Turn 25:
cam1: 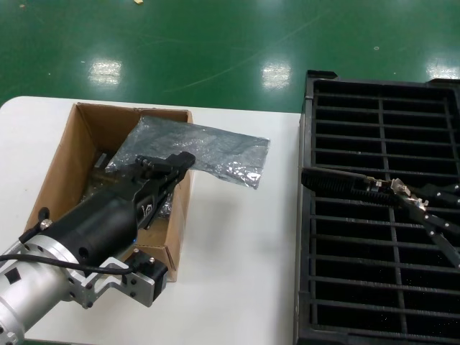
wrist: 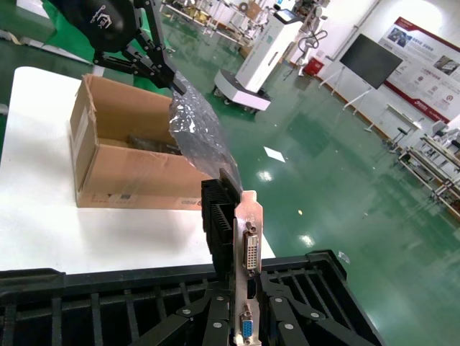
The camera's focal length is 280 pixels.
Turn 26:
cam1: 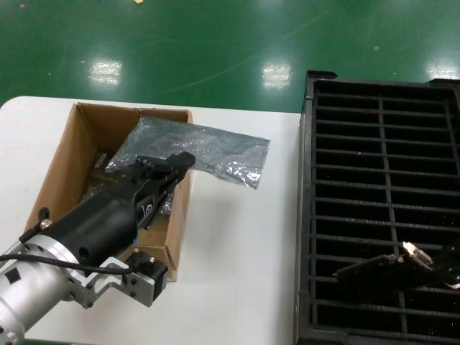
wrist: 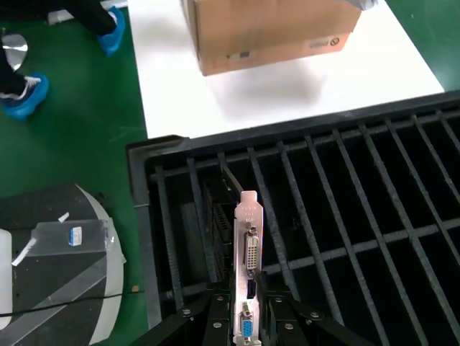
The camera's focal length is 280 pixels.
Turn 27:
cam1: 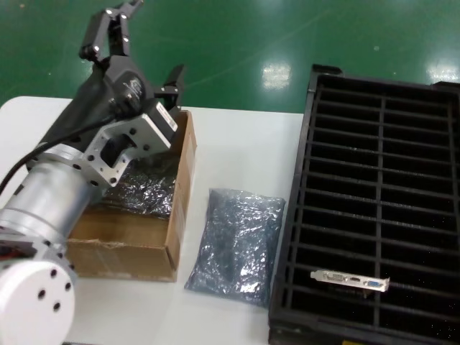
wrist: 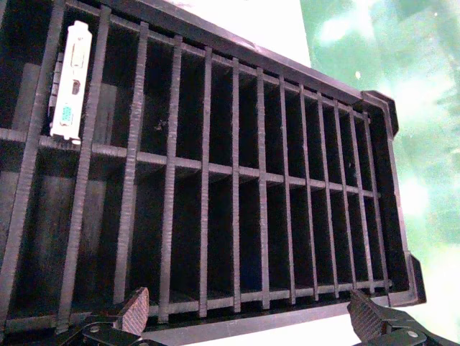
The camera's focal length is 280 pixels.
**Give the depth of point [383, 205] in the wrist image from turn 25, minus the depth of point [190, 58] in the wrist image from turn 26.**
3.10 m.

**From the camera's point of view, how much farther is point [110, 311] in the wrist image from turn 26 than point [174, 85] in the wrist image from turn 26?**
0.28 m.

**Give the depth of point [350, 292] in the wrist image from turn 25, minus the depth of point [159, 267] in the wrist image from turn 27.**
0.29 m.

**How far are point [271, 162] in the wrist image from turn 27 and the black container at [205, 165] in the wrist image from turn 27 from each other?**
0.12 m.

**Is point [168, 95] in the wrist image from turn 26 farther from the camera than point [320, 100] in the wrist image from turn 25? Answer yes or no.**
No.

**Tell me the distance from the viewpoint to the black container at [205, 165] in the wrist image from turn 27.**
0.30 m.

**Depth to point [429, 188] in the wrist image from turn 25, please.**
5.64 m.

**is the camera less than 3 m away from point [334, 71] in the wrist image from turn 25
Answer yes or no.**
No.

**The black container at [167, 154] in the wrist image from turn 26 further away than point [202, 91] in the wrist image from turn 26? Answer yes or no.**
No.

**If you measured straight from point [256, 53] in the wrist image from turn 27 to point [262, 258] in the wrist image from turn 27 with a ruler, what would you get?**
0.25 m.

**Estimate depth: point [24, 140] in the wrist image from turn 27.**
0.22 m.

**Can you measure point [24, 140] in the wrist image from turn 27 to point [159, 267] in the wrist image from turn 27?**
0.16 m.

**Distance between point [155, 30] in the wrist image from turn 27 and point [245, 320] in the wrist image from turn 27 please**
0.32 m.

